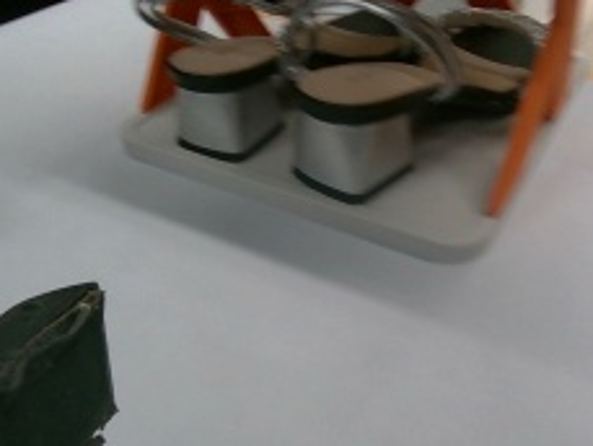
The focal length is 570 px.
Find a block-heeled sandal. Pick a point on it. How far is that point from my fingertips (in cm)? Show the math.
Where the fingertips would meet: pixel (380, 299), depth: about 11.2 cm
Block-heeled sandal: pixel (358, 99), depth: about 26.1 cm
Ahead = object depth - fingertip depth = 26.1 - 11.2 = 14.9 cm
Right of the fingertips: about 0.2 cm
Down from the fingertips: about -8.4 cm
Distance = sqrt(ahead^2 + right^2 + down^2) = sqrt(14.9^2 + 0.2^2 + (-8.4)^2) = 17.1 cm
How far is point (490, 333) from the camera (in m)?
0.239
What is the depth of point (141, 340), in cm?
24.1
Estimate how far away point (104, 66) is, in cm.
44.6
